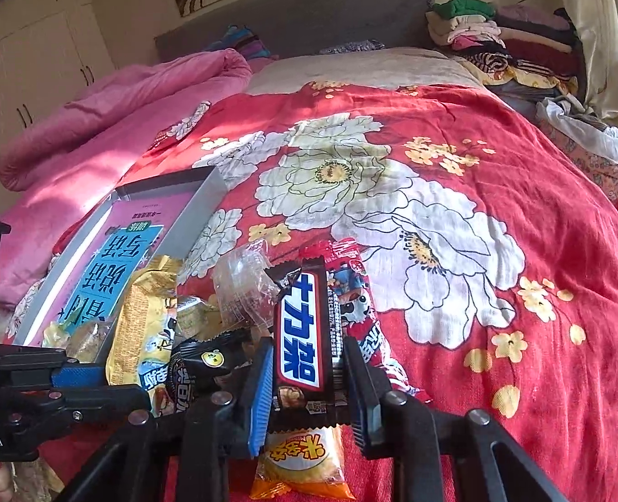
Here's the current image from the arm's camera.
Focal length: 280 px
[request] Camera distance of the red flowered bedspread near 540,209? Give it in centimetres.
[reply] 18 cm
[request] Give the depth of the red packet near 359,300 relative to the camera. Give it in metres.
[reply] 0.15 m
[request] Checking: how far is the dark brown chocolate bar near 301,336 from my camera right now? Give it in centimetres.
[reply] 11 cm
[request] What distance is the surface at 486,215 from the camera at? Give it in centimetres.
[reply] 19 cm
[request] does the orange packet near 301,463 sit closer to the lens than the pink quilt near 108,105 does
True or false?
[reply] true
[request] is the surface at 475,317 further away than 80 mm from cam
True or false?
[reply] true
